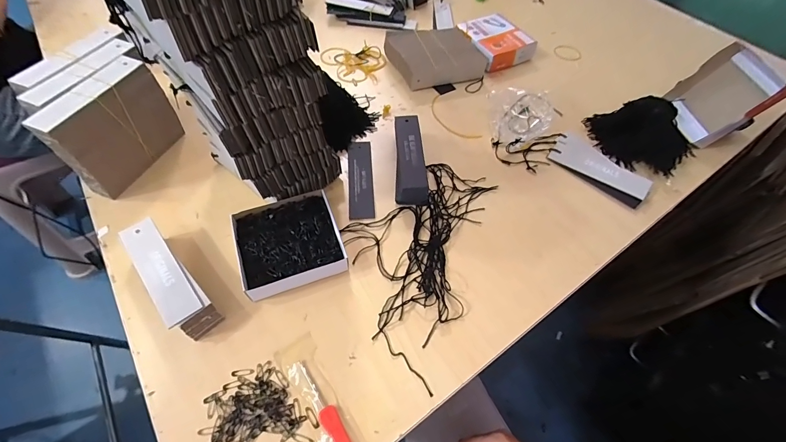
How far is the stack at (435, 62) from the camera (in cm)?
57.4
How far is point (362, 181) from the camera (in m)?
0.447
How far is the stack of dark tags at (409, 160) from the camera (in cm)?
44.9
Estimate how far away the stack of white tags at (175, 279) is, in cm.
34.4
